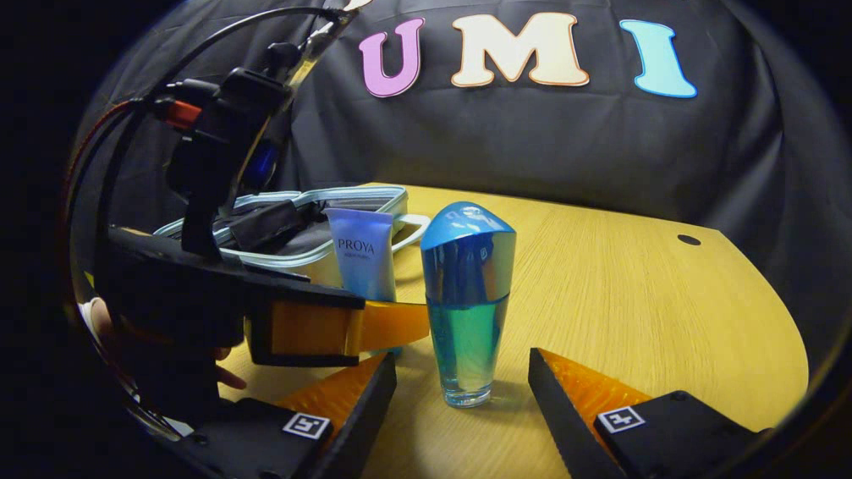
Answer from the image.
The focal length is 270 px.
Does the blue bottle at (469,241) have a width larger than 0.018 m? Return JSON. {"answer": true}
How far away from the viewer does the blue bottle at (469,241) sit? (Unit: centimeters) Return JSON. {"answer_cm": 9.9}
